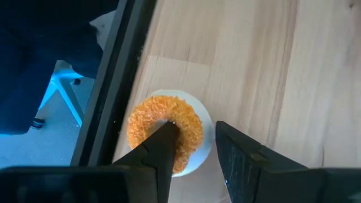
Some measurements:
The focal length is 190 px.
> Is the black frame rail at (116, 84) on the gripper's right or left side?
Should be left.
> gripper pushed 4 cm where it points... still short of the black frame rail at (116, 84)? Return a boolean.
False
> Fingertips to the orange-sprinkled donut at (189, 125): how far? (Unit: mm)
Around 15 mm, I'd say.
